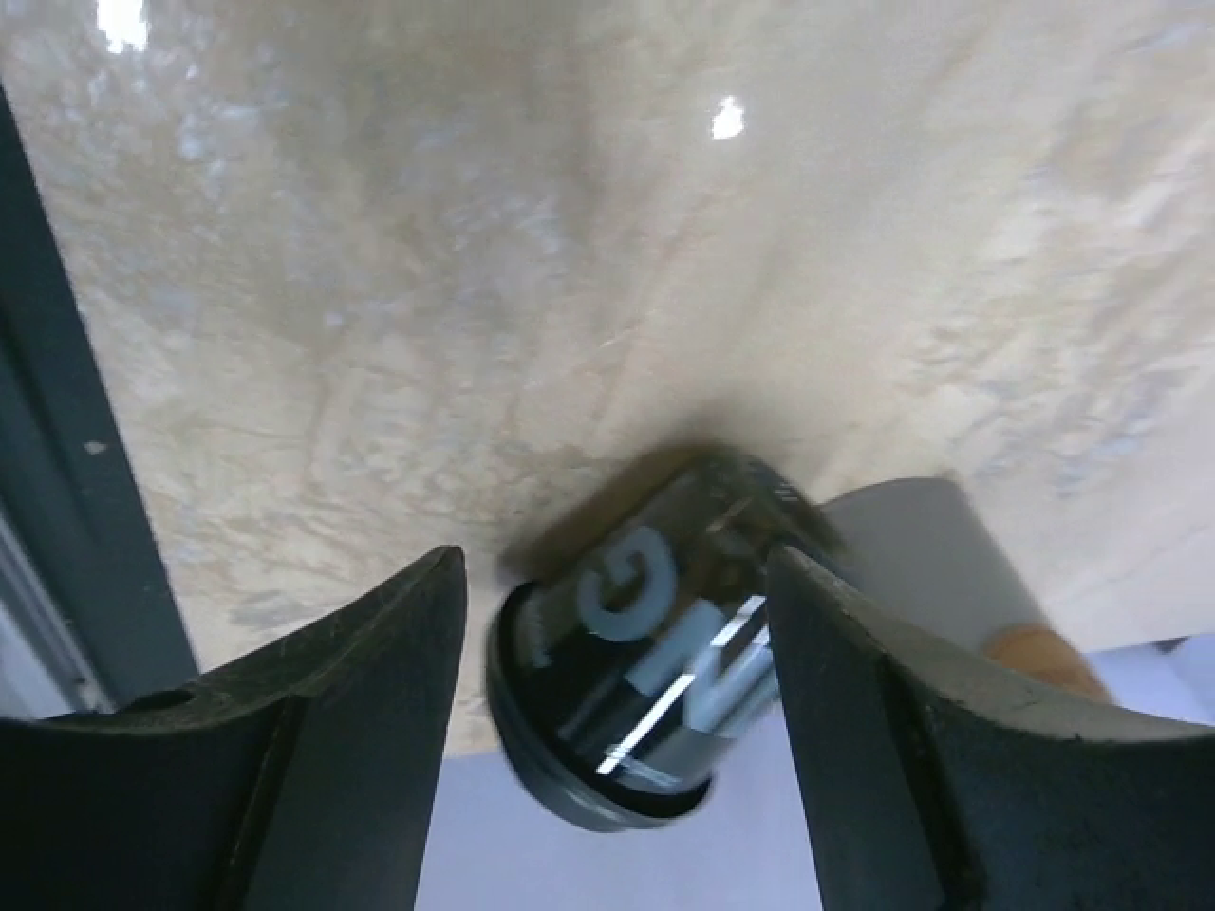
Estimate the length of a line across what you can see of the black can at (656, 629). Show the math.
Physical size ≈ 11.6 cm
Edge pixels: (533, 794), (775, 472)
Size in pixels = √((775 − 533)² + (794 − 472)²) = 403 px
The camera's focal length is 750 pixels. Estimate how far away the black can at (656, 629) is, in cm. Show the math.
Distance = focal length × physical size / size in pixels = 750 × 11.6 / 403 = 21.6 cm
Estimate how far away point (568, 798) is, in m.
0.208
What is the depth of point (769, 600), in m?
0.144
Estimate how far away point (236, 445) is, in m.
0.188
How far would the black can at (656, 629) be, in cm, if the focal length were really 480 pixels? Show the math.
Distance = focal length × physical size / size in pixels = 480 × 11.6 / 403 = 13.8 cm
